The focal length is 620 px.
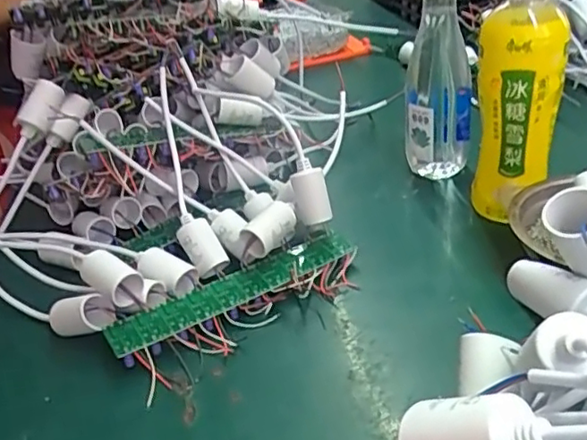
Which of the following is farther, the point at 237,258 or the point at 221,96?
the point at 221,96

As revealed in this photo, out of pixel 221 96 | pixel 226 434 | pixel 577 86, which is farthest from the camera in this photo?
pixel 577 86

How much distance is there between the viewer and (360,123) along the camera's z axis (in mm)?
745

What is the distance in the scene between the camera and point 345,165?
667mm

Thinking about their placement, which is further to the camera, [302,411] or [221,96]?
[221,96]

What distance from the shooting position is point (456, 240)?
0.545m

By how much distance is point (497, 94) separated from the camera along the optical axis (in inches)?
18.57

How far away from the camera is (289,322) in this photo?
0.458m

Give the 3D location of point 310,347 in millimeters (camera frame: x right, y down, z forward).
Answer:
(12, 90, 436)

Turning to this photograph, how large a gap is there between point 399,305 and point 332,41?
23.11 inches

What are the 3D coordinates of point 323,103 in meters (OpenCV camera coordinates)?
(0.039, -0.153, 0.812)

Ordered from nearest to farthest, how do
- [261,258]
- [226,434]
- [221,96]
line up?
1. [226,434]
2. [261,258]
3. [221,96]

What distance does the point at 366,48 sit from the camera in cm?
96.4

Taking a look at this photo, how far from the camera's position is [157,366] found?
1.405 ft

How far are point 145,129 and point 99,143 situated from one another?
0.186 ft

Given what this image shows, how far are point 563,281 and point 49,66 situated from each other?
538 mm

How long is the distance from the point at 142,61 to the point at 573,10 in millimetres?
510

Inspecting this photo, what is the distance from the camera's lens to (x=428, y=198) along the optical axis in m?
0.595

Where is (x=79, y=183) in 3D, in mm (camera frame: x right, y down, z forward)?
(-197, -33, 569)

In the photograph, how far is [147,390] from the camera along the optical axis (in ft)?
1.363

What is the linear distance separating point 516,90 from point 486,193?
9.4 cm

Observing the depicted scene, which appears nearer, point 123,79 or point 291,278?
point 291,278
